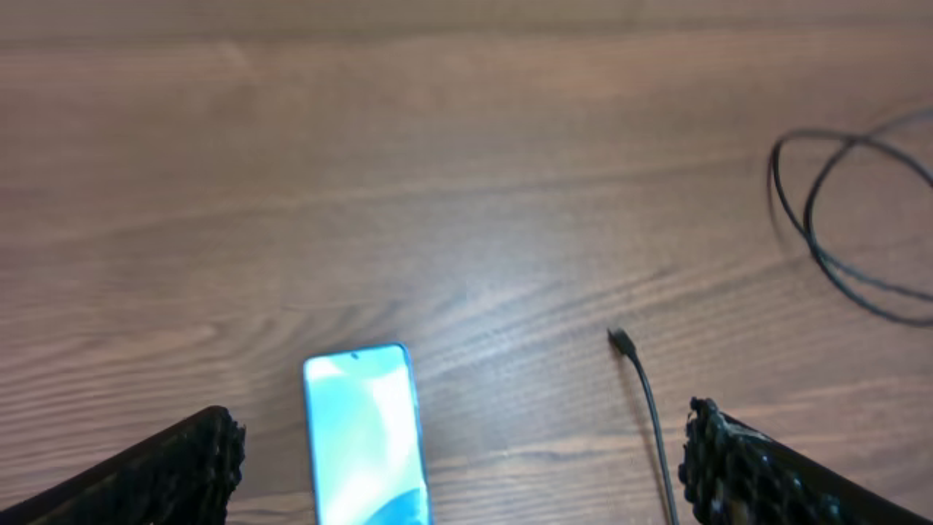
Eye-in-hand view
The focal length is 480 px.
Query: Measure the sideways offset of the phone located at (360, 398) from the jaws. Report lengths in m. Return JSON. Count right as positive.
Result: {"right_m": -0.076}
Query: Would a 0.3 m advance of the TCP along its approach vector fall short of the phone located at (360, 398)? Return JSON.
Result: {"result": false}
